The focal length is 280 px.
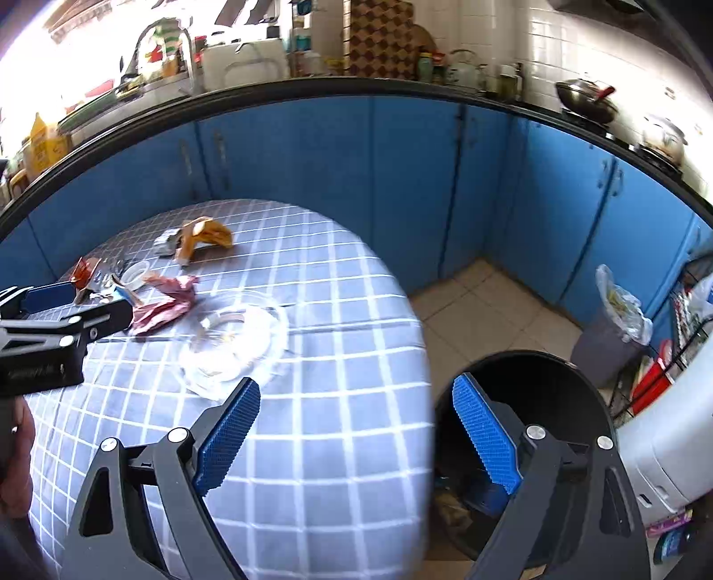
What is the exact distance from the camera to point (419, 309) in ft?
3.433

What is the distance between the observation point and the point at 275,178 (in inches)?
19.28

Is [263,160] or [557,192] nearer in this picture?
[263,160]

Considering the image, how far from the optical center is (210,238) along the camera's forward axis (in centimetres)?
25.1

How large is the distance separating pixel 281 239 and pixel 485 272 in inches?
46.25

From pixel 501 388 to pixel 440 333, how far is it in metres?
0.701

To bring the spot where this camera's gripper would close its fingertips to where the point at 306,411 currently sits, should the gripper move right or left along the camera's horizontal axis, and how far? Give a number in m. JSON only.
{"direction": "left", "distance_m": 0.029}

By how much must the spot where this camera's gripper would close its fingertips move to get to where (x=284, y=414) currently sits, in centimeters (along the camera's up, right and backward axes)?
(-2.7, -4.2, -1.5)

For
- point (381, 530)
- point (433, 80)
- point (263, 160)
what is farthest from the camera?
point (433, 80)

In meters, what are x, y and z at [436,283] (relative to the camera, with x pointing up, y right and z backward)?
(0.087, 0.350, -1.154)

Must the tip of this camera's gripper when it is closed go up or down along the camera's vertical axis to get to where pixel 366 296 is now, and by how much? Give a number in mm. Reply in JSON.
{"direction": "up", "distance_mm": 42}

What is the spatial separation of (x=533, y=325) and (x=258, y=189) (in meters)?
1.109

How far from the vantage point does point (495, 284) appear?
115.4cm

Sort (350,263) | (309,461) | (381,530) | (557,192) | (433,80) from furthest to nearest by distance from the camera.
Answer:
(433,80) > (557,192) > (350,263) > (309,461) > (381,530)

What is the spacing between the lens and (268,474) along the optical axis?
11.8 cm

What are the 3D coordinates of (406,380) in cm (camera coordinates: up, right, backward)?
(-4.6, 3.0, -15.9)

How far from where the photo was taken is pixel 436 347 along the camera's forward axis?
0.923m

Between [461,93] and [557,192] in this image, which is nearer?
[461,93]

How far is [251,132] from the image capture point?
402 mm

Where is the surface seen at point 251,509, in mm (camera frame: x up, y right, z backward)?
(-105, -54, -102)

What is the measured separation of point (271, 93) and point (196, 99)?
0.139m

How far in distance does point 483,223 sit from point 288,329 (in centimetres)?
116.4

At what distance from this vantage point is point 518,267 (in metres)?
1.111

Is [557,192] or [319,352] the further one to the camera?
[557,192]

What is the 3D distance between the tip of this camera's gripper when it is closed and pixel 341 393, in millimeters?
31

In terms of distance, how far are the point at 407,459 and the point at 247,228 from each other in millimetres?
290

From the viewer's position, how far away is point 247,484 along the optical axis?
113 millimetres
